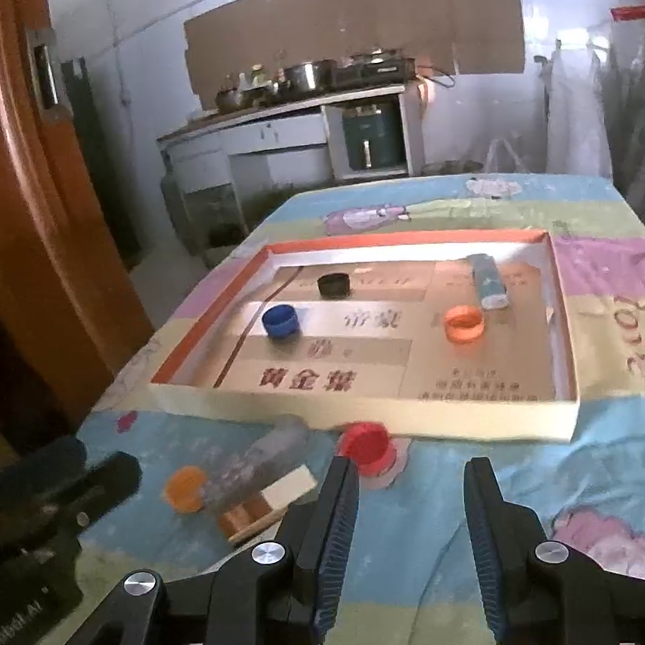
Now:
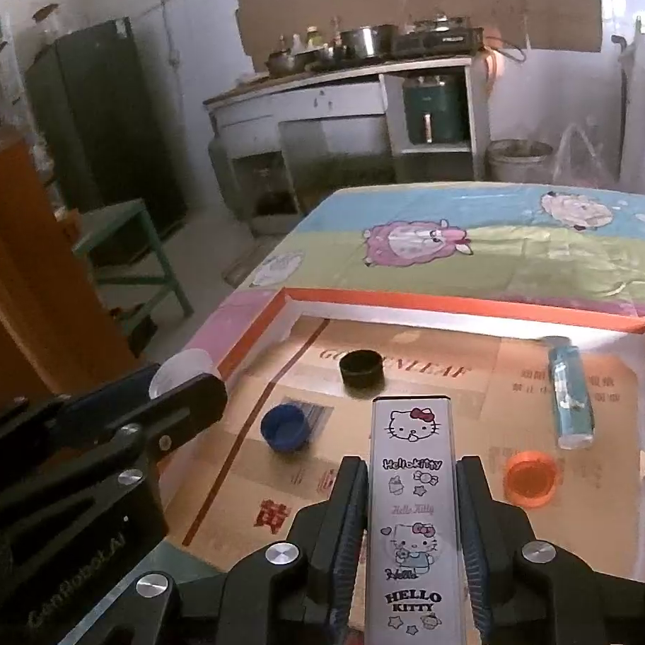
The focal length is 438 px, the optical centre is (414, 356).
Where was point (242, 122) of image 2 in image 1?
[193, 157]
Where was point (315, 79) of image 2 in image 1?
[262, 113]
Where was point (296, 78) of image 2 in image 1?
[244, 113]
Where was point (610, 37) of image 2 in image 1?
[532, 57]
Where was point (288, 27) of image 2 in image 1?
[234, 66]
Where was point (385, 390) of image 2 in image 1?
[352, 295]
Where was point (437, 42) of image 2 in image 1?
[373, 73]
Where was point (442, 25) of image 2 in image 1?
[377, 57]
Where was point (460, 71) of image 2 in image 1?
[394, 98]
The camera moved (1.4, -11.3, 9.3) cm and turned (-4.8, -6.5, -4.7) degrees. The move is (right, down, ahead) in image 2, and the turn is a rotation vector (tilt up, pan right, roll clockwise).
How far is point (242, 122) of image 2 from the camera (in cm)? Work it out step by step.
Match in image 1: (193, 157)
Lens distortion: too large to triangulate
Estimated depth ≈ 162.8 cm
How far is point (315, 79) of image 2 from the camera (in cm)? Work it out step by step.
Match in image 1: (262, 113)
Lens distortion: too large to triangulate
Estimated depth ≈ 139.5 cm
